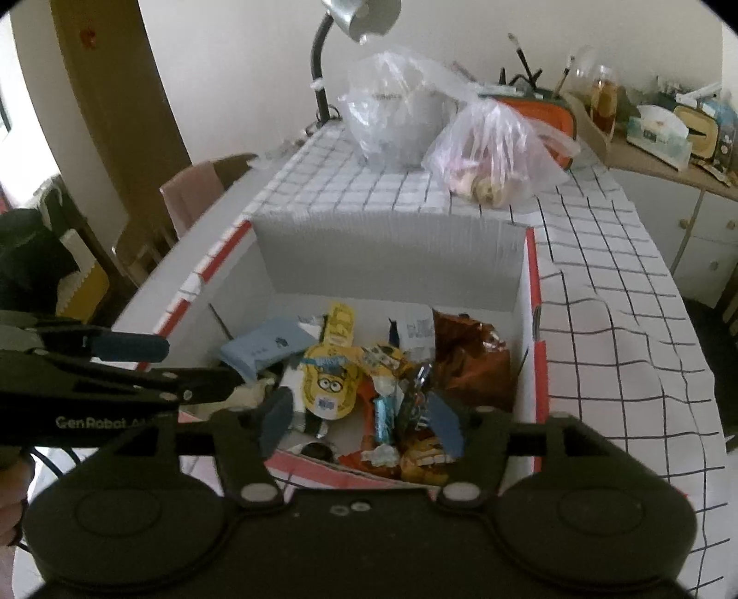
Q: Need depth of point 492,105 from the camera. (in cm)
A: 38.6 centimeters
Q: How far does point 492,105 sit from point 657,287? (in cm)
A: 32.7 centimeters
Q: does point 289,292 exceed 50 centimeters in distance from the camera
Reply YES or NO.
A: NO
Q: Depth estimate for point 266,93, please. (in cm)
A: 86.6 centimeters
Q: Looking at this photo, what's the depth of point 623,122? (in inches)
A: 21.5 inches
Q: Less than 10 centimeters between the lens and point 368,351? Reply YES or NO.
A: NO
